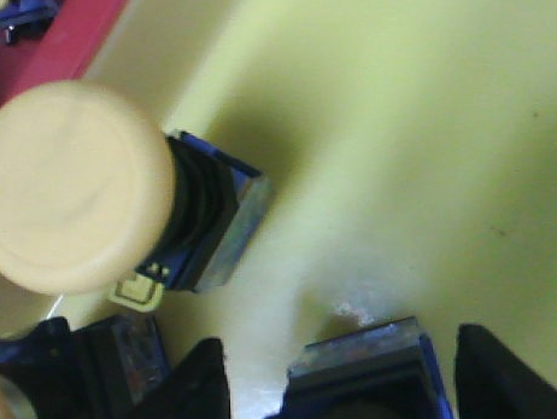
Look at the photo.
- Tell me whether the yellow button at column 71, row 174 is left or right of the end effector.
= left
